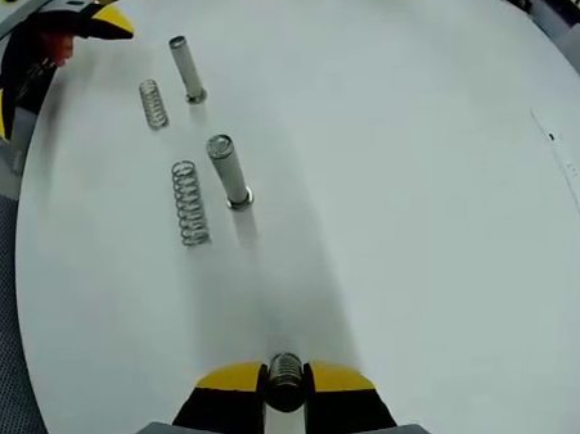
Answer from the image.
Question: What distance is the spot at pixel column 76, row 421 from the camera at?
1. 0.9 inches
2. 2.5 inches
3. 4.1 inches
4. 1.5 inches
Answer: 3.

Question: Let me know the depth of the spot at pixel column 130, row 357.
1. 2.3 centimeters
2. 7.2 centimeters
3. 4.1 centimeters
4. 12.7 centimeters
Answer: 4.

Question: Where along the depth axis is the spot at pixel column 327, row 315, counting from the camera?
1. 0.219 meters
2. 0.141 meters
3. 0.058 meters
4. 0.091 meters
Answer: 2.

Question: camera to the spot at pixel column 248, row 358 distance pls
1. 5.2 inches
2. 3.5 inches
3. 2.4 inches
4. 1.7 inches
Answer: 1.

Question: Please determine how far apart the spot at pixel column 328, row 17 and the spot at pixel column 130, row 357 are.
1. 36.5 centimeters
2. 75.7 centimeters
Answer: 1.

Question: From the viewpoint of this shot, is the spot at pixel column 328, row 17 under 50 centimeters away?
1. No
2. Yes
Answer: 2.

